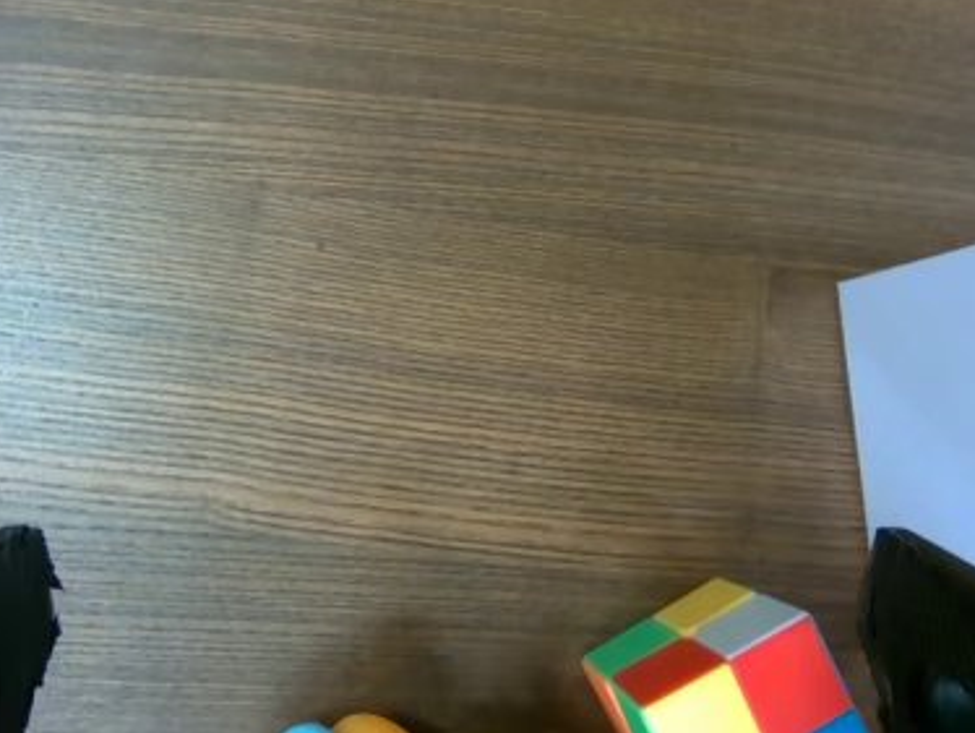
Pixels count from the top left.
From the hand's current position, the cube seen at (733, 674) is to the right.
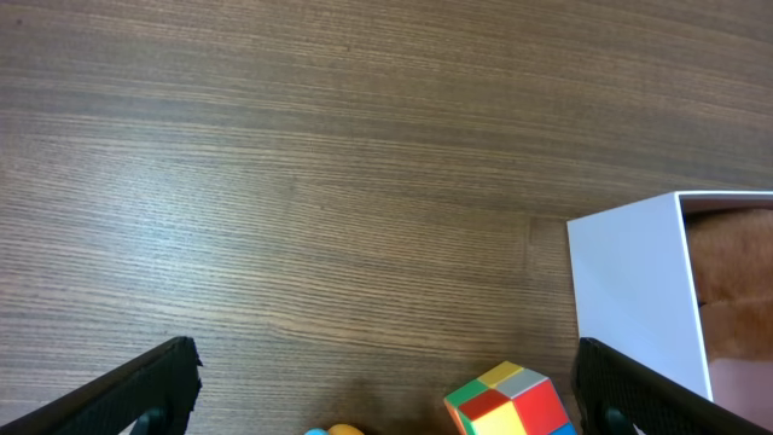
From the hand's current position, the cube seen at (513, 405) is to the right.
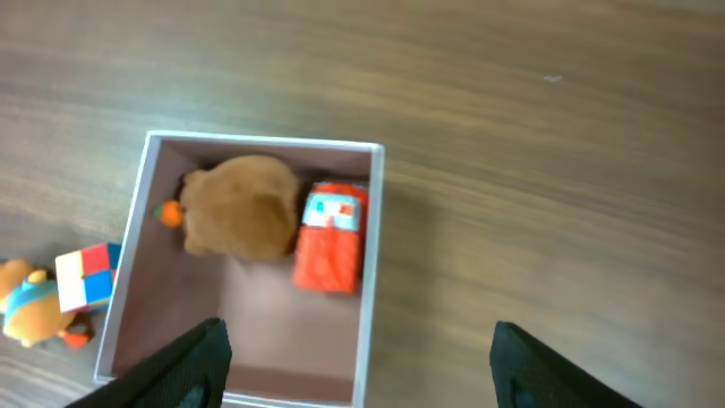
From the hand's current position, the plush is to the left.
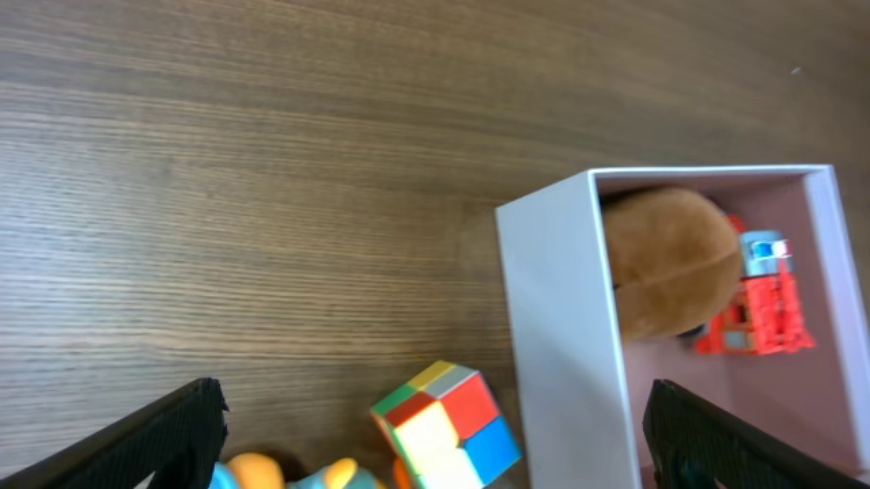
From the hand's current position, the plush seen at (666, 265) is to the right.
